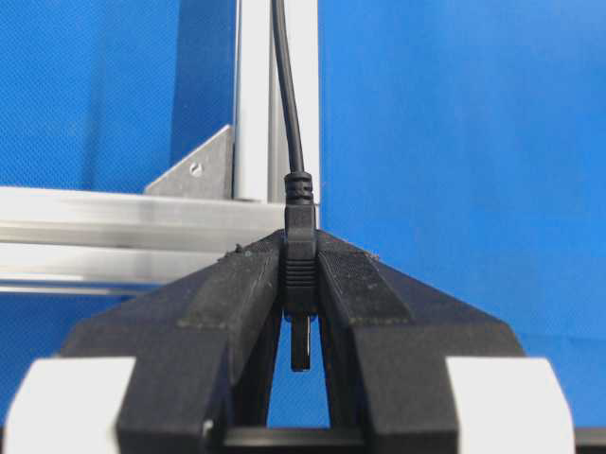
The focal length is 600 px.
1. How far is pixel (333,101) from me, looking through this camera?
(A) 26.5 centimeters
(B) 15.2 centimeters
(A)
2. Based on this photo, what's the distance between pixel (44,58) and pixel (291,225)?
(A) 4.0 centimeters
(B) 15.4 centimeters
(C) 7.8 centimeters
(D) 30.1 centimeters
(B)
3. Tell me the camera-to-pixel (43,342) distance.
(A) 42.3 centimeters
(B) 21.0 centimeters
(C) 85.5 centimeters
(B)
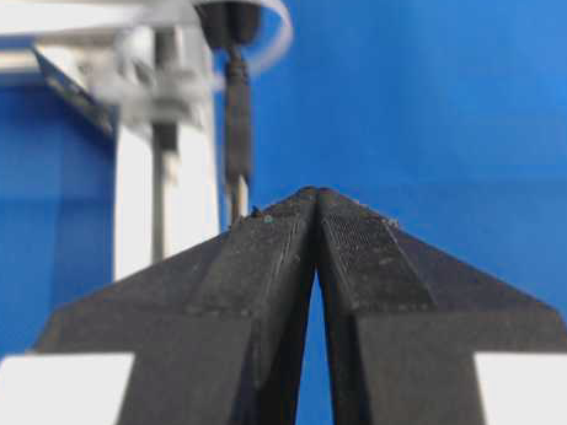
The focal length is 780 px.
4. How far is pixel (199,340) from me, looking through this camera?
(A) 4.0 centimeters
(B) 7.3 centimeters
(B)
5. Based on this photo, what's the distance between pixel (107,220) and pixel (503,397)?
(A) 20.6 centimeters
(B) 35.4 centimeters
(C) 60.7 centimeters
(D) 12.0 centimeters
(A)
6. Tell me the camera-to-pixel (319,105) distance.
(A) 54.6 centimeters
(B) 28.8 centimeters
(B)
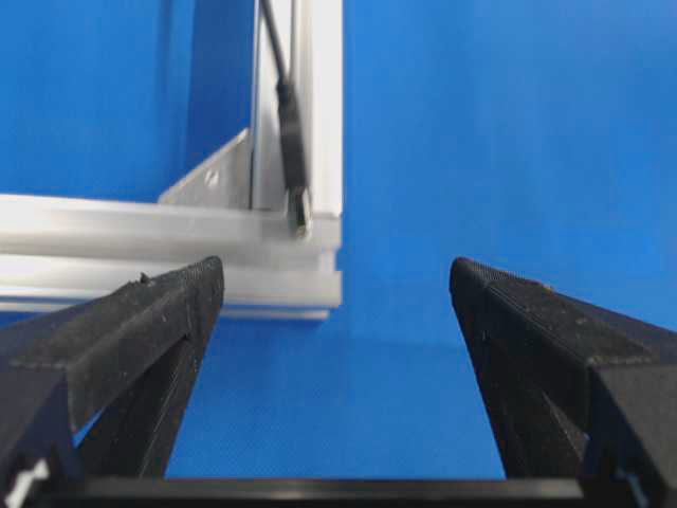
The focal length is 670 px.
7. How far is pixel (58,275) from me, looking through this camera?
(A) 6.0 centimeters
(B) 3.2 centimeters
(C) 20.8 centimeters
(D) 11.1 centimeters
(C)
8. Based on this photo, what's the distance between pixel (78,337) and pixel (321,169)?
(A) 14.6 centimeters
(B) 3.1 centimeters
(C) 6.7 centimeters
(A)
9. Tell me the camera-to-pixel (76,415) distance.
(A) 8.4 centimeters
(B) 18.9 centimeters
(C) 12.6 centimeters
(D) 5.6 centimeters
(A)
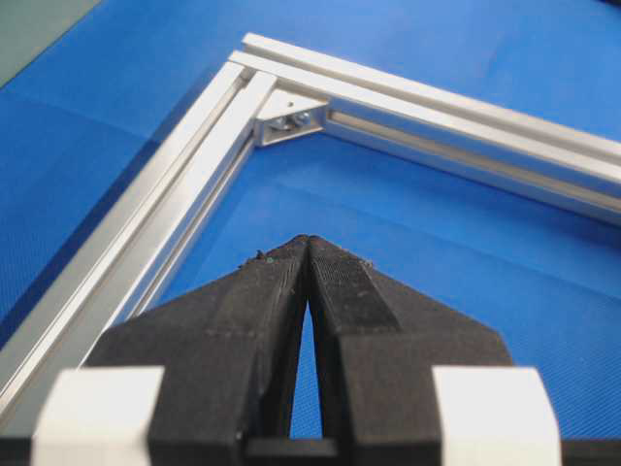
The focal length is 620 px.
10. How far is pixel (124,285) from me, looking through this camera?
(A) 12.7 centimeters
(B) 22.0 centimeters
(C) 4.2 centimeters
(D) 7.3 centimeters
(B)
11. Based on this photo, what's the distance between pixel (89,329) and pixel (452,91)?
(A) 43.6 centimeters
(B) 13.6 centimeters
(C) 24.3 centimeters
(C)
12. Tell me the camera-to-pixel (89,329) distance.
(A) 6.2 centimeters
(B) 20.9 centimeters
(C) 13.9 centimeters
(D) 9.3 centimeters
(B)
